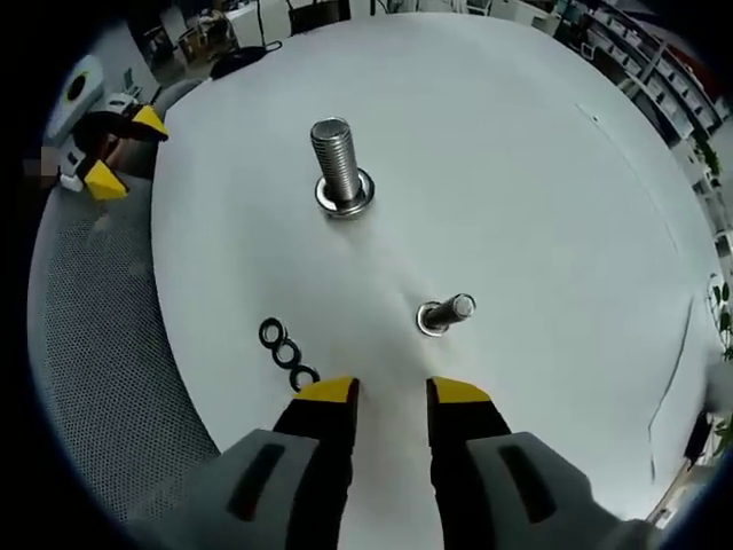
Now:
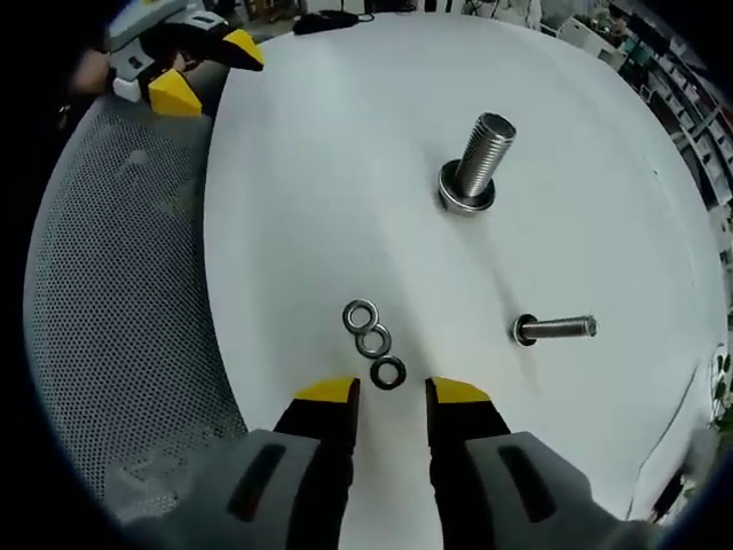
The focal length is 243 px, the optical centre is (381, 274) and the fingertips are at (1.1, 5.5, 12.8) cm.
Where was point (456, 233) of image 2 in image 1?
[343, 237]
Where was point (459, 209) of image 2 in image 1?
[340, 214]
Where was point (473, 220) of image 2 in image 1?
[360, 220]
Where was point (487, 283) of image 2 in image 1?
[380, 278]
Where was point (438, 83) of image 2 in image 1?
[332, 95]
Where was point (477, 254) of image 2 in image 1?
[366, 253]
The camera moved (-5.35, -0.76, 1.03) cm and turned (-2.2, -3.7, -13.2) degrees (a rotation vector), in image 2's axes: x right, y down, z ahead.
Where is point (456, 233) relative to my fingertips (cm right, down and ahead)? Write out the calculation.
Same point in image 1: (343, 237)
Lens distortion: small
Without the rotation = (343, 237) rotated by (2.2, 3.7, 13.2) degrees = (369, 222)
Parallax in x = 369 - 456 = -87 px
Pixels from centre = 369 - 381 = -12 px
Depth = (focal length · move right - pixels from centre · move ahead) / parallax = (243 · (-5.35) - (-12) · 1.03) / (-87) = (-1300.05 - (-12.36)) / (-87) = -1287.69 / (-87) = 14.8 cm
Right of the camera ≈ 4.7 cm
Down from the camera ≈ -2.6 cm
From the fingertips = (right, down, depth) - fingertips = (4.7, -2.6, 14.8) - (1.1, 5.5, 12.8) = (3.6, -8.1, 2.0) cm
Between the fingers? no
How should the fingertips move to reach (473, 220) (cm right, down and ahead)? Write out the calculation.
Same point in image 1: (360, 220)
Lens distortion: too large to triangulate
Depth by eye ≈ 14.4 cm
Right of the camera ≈ 5.8 cm
Down from the camera ≈ -3.4 cm
From the fingertips = (right, down, depth) - fingertips = (5.8, -3.4, 14.4) - (1.1, 5.5, 12.8) = (4.7, -8.9, 1.6) cm
Between the fingers? no
